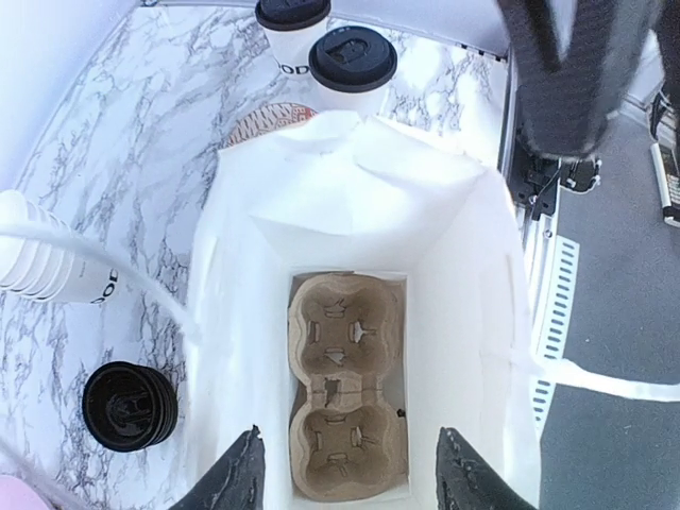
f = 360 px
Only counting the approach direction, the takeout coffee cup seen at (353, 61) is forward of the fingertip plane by 29.5 centimeters.
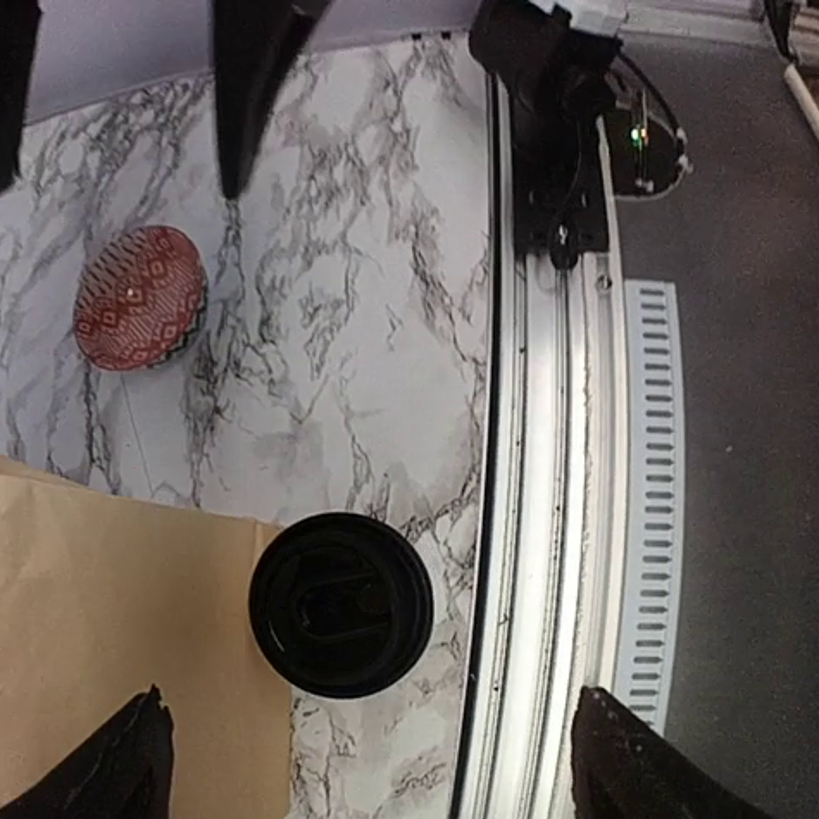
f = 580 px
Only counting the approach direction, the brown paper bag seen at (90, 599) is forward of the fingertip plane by 8.1 centimeters.
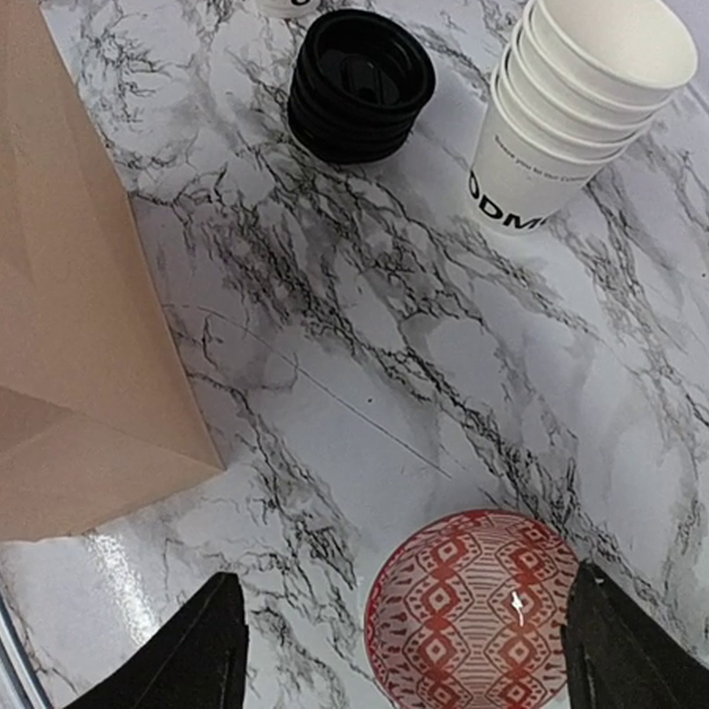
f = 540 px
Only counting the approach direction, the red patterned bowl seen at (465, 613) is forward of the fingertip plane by 11.8 centimeters.
